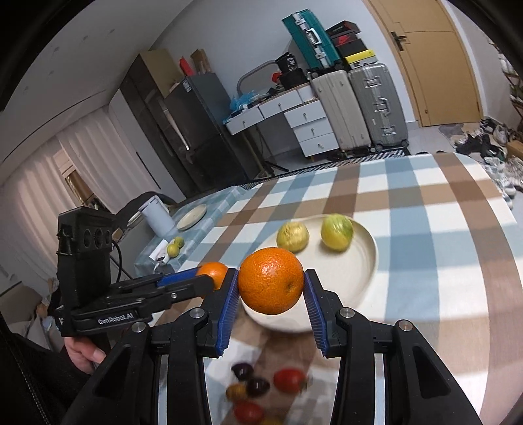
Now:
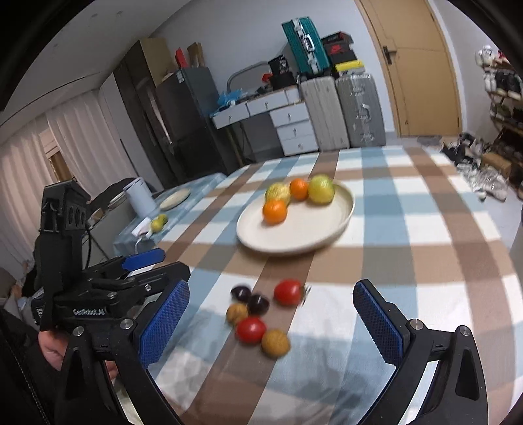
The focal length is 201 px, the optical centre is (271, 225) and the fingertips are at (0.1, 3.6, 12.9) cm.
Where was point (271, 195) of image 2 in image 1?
[282, 238]
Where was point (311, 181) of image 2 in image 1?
[325, 222]
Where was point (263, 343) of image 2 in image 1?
out of view
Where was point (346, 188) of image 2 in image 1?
[368, 231]
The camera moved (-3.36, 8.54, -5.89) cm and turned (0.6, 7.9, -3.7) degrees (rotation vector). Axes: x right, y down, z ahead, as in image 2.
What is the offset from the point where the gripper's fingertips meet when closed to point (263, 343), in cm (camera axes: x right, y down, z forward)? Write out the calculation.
Same point in image 1: out of view, so can't triangulate
Depth by eye ≈ 17.3 cm
Right of the camera ≈ -0.7 cm
Down from the camera ≈ 11.6 cm
From the fingertips = (right, down, depth) - fingertips = (-0.7, 11.6, 17.3) - (0.1, 3.6, 12.9) = (-0.8, 8.0, 4.4) cm
Is that point where the fingertips would close? no
